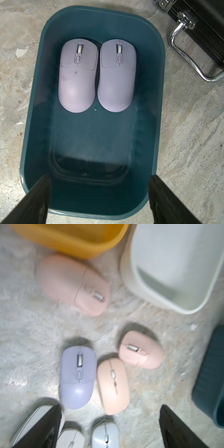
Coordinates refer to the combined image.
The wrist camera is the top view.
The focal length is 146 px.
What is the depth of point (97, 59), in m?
0.232
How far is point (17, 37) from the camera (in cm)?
25.6
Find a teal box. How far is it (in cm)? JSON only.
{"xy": [159, 107], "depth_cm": 19.1}
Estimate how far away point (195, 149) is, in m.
0.252
